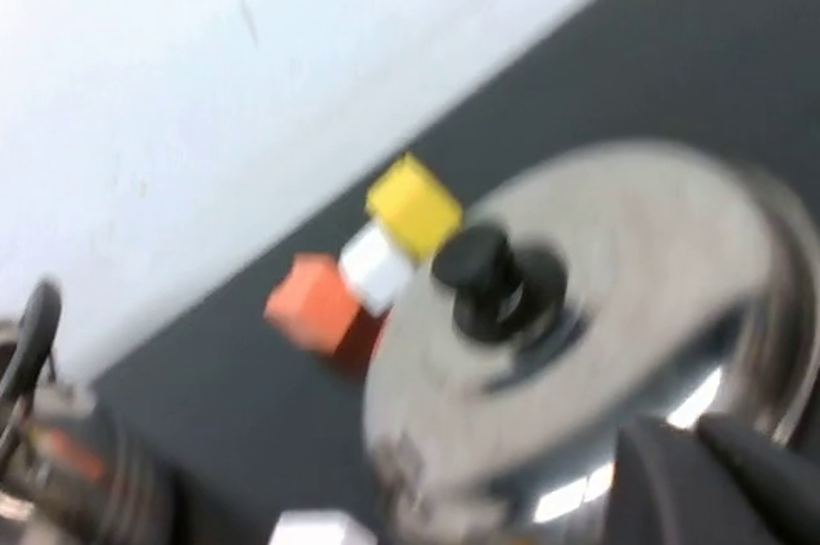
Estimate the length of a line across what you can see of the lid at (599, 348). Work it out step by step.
Actual size ≈ 22.2 cm
Edge pixels: (387, 523), (790, 191)
Size in pixels = √((790 − 387)² + (523 − 191)²) = 522 px
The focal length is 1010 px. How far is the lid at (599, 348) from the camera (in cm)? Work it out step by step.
Depth = focal length × actual size / size in pixels = 1010 × 22.2 / 522 = 43.0 cm
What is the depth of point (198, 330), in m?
0.716
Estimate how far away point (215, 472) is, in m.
0.584
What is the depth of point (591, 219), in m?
0.442
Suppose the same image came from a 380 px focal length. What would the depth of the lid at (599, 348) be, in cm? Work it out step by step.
Depth = focal length × actual size / size in pixels = 380 × 22.2 / 522 = 16.2 cm
